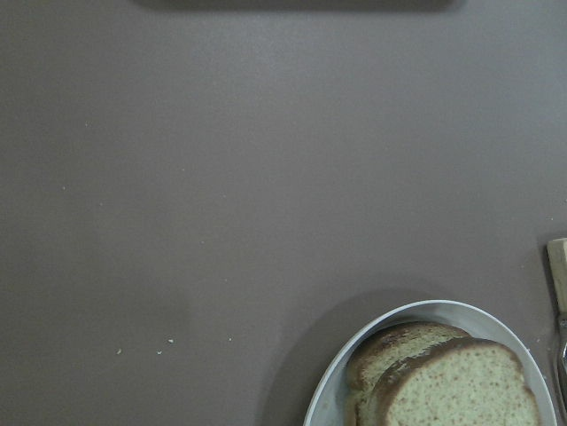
The range from the camera to the spot at x=314, y=41 is 307 mm.
Along the camera's viewing axis, the spot at x=352, y=239 is 293 mm out.
Seen from the camera, the spot at x=279, y=295 lies at a depth of 269 mm.
Measured point to point, the spot at x=333, y=57 and the spot at x=275, y=129 are 78 mm apart.
The camera's distance to the spot at x=333, y=57 comes out to 311 mm.
The 3D distance between the spot at x=352, y=239 and the spot at x=314, y=41 comes to 149 mm.
Measured from the camera, the spot at x=467, y=100 is 349 mm away.
The straight-line distance between the spot at x=467, y=100 and the spot at x=279, y=295 is 232 mm.
